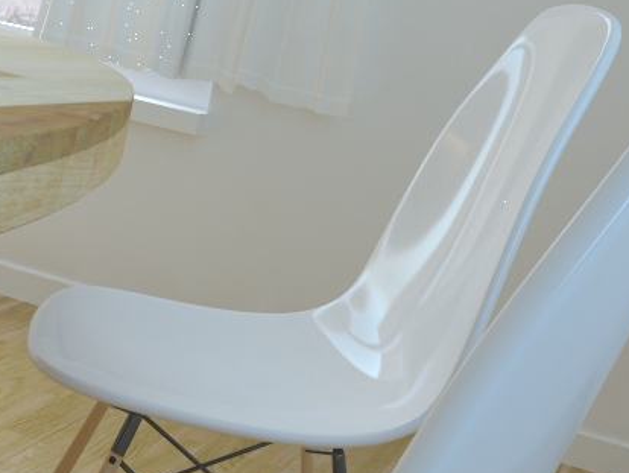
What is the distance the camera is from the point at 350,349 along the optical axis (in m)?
1.53

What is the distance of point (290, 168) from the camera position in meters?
3.01

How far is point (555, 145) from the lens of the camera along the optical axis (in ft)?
4.06

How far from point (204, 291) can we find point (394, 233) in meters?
1.56

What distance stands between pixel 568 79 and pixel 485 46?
1549 millimetres

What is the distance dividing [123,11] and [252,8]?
1.00ft

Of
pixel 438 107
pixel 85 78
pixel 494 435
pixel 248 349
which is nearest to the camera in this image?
pixel 494 435

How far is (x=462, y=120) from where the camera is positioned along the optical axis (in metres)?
1.54

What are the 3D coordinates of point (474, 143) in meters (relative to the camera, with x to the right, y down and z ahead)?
(0.18, -0.10, 1.50)

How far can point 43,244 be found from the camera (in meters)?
3.20

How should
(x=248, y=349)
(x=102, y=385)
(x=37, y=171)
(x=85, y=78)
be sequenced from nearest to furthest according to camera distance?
(x=37, y=171), (x=102, y=385), (x=85, y=78), (x=248, y=349)

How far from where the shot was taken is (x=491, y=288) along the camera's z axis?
1.22 meters

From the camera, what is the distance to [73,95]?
3.91 ft

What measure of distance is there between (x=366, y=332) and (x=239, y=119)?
5.10 ft

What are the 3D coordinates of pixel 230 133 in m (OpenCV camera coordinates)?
(-0.19, -0.24, 3.04)

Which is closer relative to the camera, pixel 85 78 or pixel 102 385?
pixel 102 385

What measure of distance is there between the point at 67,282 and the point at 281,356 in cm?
176

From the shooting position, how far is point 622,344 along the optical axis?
0.51 metres

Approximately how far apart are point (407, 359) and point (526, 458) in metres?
0.96

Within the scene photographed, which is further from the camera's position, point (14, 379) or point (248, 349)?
point (14, 379)

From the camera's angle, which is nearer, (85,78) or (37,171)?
(37,171)

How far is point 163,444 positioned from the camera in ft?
8.16

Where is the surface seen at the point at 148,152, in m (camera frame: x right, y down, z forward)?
(-0.39, -0.19, 3.10)
